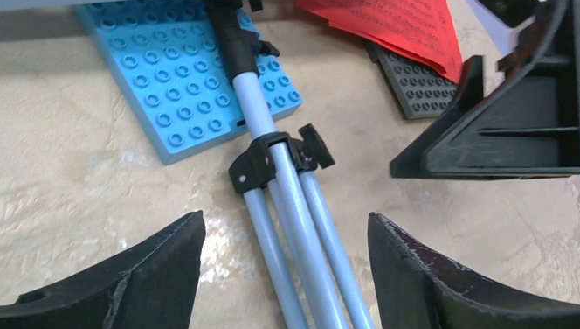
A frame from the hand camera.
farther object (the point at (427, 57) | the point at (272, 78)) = The point at (427, 57)
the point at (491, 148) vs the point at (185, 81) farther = The point at (185, 81)
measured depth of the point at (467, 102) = 28.1 cm
